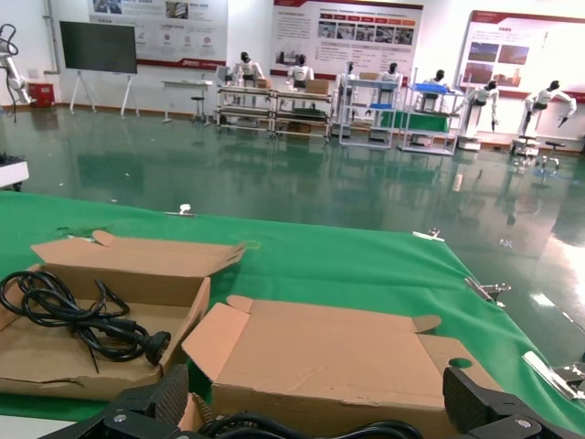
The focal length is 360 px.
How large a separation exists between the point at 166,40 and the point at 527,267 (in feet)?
20.774

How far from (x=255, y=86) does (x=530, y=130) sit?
483.1cm

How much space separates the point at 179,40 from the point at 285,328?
6.882 meters

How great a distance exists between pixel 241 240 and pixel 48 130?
5.981 metres

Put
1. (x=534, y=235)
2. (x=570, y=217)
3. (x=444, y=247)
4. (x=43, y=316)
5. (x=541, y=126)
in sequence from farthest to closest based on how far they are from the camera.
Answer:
(x=541, y=126)
(x=570, y=217)
(x=534, y=235)
(x=444, y=247)
(x=43, y=316)

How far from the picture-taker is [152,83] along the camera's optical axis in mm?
6372

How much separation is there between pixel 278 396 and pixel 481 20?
7237 millimetres

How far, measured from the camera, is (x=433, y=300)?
1.911 feet

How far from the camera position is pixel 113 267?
51.5cm

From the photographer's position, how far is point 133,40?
232.01 inches

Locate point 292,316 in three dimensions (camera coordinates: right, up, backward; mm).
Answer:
(-2, -133, -501)

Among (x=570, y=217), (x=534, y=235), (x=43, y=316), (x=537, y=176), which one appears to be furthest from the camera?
(x=537, y=176)

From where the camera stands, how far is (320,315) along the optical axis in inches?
20.13

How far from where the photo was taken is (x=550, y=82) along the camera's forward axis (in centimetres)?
577.9

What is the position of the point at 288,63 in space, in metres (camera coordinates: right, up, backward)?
(-0.110, 2.865, -6.459)

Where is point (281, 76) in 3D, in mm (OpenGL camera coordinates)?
(-243, 2642, -6488)

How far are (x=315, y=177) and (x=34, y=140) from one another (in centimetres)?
382.2

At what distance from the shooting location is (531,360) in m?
0.466

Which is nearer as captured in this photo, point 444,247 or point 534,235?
point 444,247

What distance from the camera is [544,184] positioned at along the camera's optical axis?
513.7 centimetres

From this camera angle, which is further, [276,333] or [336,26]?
[336,26]

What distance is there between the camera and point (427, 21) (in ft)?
19.832

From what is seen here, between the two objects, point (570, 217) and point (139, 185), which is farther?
point (570, 217)
